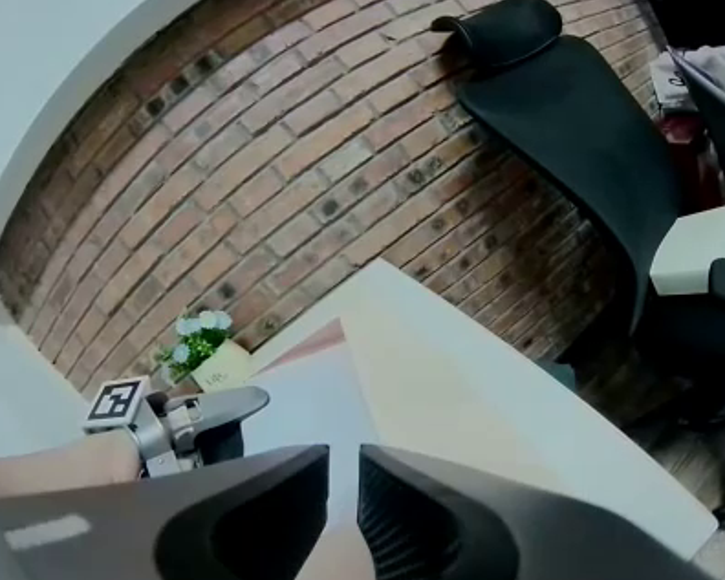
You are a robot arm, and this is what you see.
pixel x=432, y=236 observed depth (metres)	0.631
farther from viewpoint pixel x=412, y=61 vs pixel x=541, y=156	pixel x=412, y=61
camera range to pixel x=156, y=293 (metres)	0.535
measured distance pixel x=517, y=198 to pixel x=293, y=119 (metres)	0.556
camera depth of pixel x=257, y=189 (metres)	0.532
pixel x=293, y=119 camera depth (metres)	0.509
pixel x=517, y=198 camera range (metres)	0.646
